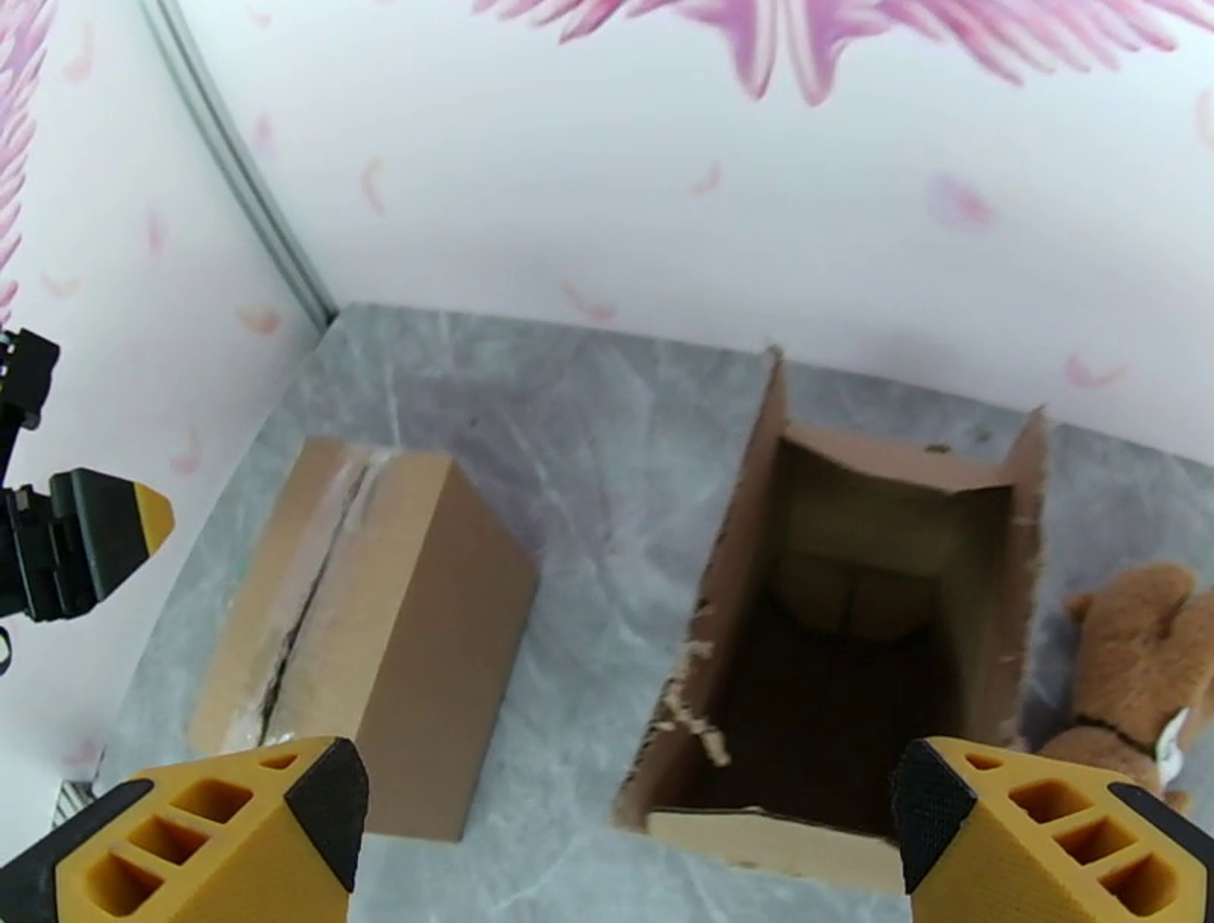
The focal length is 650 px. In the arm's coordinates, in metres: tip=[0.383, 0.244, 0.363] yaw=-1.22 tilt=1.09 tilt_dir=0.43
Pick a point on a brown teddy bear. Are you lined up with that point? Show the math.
Brown teddy bear: at (1140, 668)
Where the gripper would land if lowered straight down: (696, 820)
Error right in the image ≈ 0.283 m
Error up in the image ≈ 0.043 m
Image right, in the arm's axes = (cos(yaw), sin(yaw)) = (cos(-1.22), sin(-1.22)) = (0.344, -0.939)
Image up, in the arm's axes = (-sin(yaw), cos(yaw)) = (0.939, 0.344)
Move = error right × image right + error up × image up = 0.283 × (0.344, -0.939) + 0.043 × (0.939, 0.344) = (0.138, -0.251) m
New position = tip + move = (0.383, 0.244) + (0.138, -0.251) = (0.521, -0.007) m
Length of the move = √(0.138² + (-0.251)²) = 0.286 m
Lined up (within 0.02 m)? 0.286 ≥ 0.02, so no
